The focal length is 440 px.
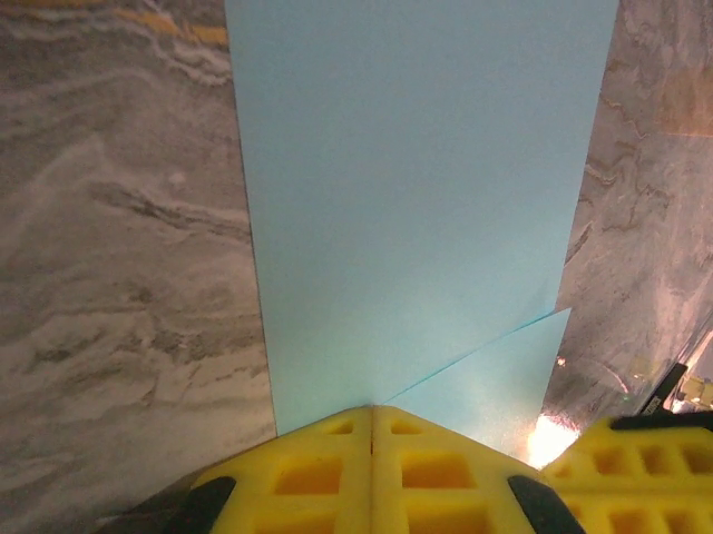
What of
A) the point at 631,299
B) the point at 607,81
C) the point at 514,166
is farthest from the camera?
the point at 631,299

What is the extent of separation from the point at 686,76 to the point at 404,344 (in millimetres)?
168

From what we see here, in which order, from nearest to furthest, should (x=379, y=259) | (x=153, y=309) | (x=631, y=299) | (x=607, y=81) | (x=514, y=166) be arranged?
(x=153, y=309) < (x=379, y=259) < (x=514, y=166) < (x=607, y=81) < (x=631, y=299)

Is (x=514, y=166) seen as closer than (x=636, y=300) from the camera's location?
Yes

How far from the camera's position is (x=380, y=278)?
82 mm

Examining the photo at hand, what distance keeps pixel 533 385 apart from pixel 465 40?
0.125 metres

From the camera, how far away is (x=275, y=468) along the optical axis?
0.225 feet

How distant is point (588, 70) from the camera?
0.370 ft

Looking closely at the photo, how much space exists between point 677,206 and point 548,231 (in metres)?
0.152

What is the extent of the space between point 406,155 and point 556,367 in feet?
0.432

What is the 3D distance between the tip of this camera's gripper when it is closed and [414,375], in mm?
17

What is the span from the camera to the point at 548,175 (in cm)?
11.5

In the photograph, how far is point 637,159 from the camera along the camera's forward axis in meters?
0.161

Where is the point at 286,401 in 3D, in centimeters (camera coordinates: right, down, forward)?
(-1.3, 2.3, 7.5)

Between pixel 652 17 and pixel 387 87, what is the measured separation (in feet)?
0.371

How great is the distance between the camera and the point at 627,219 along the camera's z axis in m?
0.175

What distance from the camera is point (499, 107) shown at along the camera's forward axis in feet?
0.297

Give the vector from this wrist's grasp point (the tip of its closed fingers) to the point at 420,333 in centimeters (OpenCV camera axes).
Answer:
(1.2, -2.0, 0.4)

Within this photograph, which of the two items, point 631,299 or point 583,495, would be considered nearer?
point 583,495

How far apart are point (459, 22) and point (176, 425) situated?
7.9cm

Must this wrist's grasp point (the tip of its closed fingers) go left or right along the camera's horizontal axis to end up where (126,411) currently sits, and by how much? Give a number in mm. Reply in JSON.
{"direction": "left", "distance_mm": 32}

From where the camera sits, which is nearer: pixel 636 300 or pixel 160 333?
pixel 160 333

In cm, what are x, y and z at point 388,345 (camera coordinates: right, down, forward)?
(0.5, 1.6, 9.0)

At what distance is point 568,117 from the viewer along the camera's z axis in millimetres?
113

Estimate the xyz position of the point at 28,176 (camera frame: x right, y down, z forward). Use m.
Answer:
(-0.032, -0.009, 0.042)

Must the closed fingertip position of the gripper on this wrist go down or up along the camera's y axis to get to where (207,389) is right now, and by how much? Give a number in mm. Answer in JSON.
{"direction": "up", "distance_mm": 17}

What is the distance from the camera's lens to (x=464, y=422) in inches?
5.04
